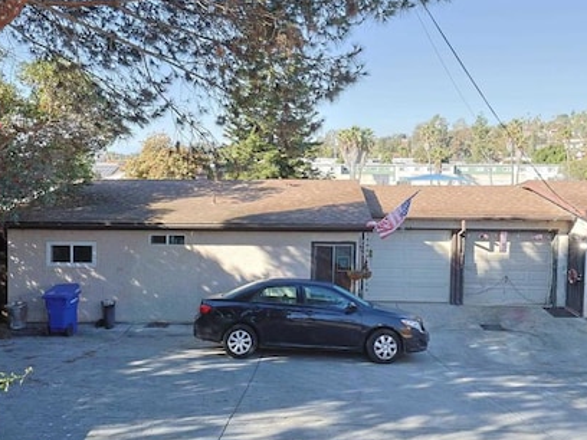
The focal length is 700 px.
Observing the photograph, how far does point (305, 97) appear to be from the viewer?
9206mm

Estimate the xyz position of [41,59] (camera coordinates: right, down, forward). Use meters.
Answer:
(-3.47, -2.21, 9.98)

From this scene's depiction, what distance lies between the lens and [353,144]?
48397 mm

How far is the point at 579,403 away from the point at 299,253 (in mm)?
8748

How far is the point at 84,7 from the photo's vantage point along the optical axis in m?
9.10

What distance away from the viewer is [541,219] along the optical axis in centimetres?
1907

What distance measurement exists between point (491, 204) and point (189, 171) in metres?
12.4

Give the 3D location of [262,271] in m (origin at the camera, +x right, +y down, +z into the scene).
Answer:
(-0.74, 1.25, 17.06)

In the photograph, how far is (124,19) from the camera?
31.0ft

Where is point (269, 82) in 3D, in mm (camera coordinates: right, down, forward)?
(-300, -1780, 9123)

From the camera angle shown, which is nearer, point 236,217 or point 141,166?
point 236,217

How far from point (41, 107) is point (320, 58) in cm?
689

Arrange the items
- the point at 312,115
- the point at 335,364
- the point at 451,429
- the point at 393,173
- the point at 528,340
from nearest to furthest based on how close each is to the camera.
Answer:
the point at 451,429 < the point at 312,115 < the point at 335,364 < the point at 528,340 < the point at 393,173

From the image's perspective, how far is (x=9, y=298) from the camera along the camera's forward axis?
17.1m

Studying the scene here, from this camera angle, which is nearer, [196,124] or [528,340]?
[196,124]

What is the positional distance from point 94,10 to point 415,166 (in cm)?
5334

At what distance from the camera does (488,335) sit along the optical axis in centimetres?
1566

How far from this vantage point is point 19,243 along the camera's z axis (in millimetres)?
17200

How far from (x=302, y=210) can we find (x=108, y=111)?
28.4 feet

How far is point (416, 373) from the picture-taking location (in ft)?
38.1

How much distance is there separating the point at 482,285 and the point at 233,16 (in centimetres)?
1374

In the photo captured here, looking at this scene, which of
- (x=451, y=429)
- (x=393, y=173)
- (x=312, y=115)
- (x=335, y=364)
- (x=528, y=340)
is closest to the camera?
(x=451, y=429)

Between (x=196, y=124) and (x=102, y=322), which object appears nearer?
(x=196, y=124)
